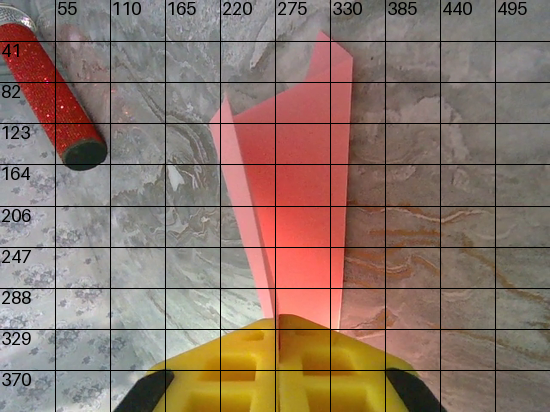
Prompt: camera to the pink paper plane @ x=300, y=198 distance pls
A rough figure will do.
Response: 117 millimeters or so.

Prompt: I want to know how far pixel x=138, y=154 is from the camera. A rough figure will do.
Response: Roughly 252 millimeters from the viewpoint.

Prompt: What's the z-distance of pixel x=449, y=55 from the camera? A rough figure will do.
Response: About 73 millimeters.

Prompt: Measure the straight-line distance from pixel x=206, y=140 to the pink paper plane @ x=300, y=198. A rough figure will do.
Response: 73 millimeters or so.

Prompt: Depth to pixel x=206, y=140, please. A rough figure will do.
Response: Around 167 millimeters.

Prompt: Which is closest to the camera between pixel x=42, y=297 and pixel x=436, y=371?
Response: The nearer one is pixel x=436, y=371.

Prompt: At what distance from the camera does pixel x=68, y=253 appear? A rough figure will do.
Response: I'd say 652 millimeters.

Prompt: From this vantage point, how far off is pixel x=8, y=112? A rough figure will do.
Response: Its depth is about 650 millimeters.

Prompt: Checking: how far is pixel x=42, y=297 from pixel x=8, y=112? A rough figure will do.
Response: 367 millimeters or so.

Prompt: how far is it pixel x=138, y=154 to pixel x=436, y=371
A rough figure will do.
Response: It's about 232 millimeters.

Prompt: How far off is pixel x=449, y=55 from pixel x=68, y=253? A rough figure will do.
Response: 740 millimeters or so.

